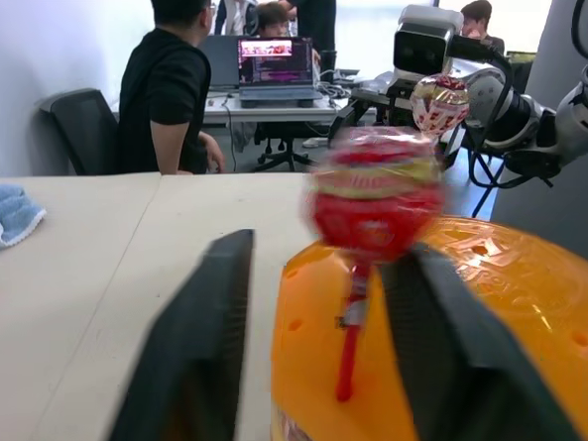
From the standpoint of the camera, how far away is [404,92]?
338 mm

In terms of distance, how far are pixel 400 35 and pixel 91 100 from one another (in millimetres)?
1006

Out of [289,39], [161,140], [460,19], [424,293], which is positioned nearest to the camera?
[424,293]

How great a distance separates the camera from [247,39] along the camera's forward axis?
55.83 inches

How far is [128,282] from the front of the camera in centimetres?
45.4

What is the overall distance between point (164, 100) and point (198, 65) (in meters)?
0.130

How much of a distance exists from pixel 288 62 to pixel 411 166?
1487 millimetres

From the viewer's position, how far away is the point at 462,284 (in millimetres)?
75

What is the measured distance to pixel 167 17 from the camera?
0.938m

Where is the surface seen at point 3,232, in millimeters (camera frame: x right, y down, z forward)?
(-398, 16, 524)

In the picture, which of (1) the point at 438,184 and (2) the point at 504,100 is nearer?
(1) the point at 438,184

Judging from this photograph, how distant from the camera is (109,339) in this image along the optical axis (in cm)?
37.5

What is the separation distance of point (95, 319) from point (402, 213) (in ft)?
1.319

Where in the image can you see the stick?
(351,323)

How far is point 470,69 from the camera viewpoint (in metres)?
0.366

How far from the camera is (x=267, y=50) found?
1434 millimetres

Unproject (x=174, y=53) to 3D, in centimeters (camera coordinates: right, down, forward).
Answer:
(-28.6, -40.0, 92.2)

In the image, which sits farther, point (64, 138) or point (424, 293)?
point (64, 138)
